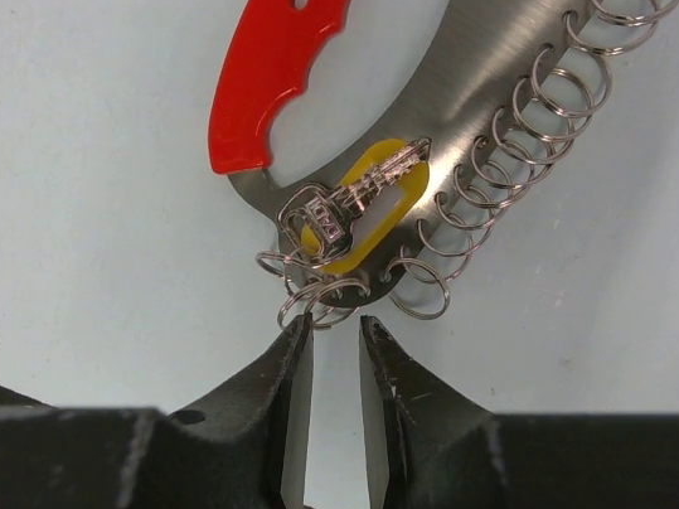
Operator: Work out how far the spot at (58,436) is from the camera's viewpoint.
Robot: I'd say 3.3 cm.
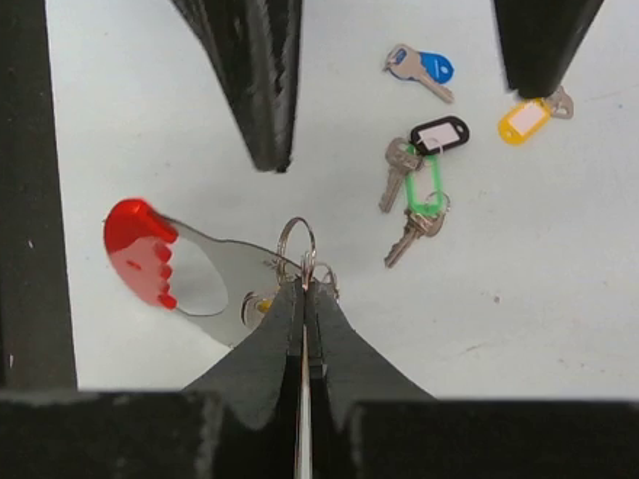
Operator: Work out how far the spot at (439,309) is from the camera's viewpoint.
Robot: I'd say 33.9 cm.
